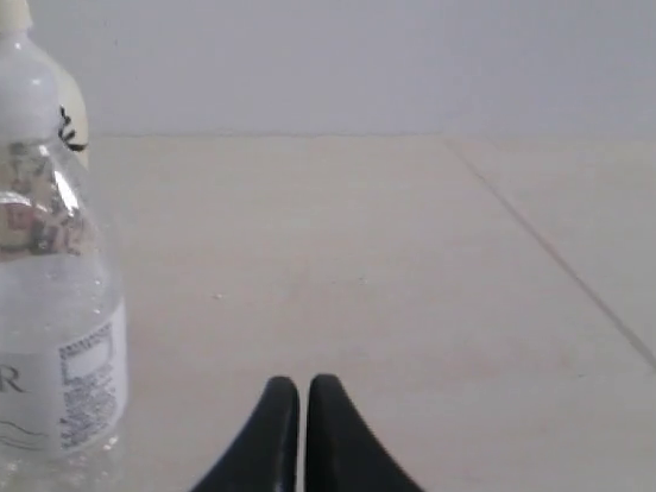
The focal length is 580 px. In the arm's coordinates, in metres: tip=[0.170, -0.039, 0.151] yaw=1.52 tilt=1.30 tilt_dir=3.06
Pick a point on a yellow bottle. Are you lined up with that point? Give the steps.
Yellow bottle: at (71, 100)
Where the gripper would land, going straight down: below the picture
Error right in the picture ≈ -0.106 m
Error up in the picture ≈ 0.185 m
Picture right, in the arm's axes = (cos(yaw), sin(yaw)) = (cos(1.52), sin(1.52)) = (0.051, 0.999)
Picture up, in the arm's axes = (-sin(yaw), cos(yaw)) = (-0.999, 0.051)
Move = error right * picture right + error up * picture up = -0.106 * (0.051, 0.999) + 0.185 * (-0.999, 0.051) = (-0.190, -0.096) m
Target = tip + move = (0.170, -0.039) + (-0.190, -0.096) = (-0.020, -0.135) m
Distance to move = sqrt((-0.190)^2 + (-0.096)^2) = 0.213 m
Lined up (within 0.02 m)? 0.213 >= 0.02, so no
